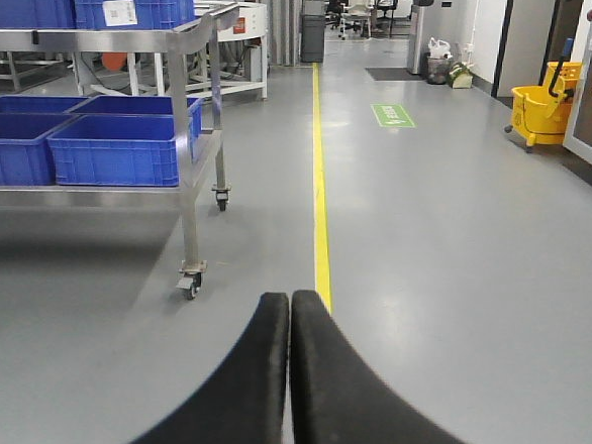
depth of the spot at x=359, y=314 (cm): 170
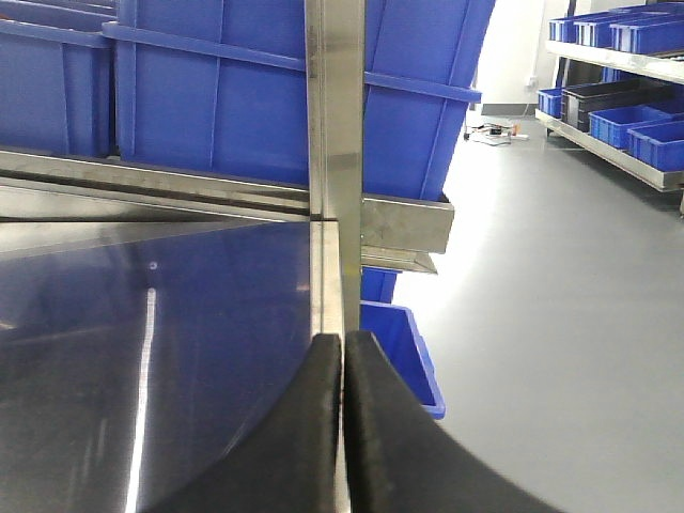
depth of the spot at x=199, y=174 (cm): 68
